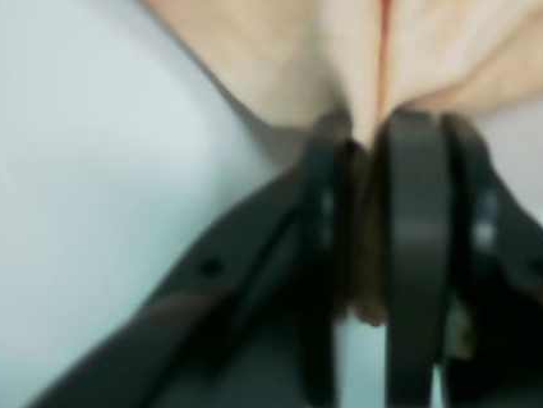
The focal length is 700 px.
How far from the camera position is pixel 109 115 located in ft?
0.84

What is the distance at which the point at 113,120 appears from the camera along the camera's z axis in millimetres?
254

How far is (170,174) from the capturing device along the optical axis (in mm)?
237

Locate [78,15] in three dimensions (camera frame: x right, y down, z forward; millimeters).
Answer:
(-69, -69, 270)

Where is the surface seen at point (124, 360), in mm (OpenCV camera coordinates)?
(-14, 16, 73)

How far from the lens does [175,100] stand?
24.1 centimetres

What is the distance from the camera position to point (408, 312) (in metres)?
0.09

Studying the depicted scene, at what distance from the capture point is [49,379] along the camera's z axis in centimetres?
25.1

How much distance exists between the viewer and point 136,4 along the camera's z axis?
0.841 feet

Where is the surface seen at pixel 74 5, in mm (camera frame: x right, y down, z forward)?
(-70, -73, 271)

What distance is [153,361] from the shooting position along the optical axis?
7.1 cm

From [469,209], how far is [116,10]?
0.20 m

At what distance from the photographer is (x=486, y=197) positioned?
0.288 feet
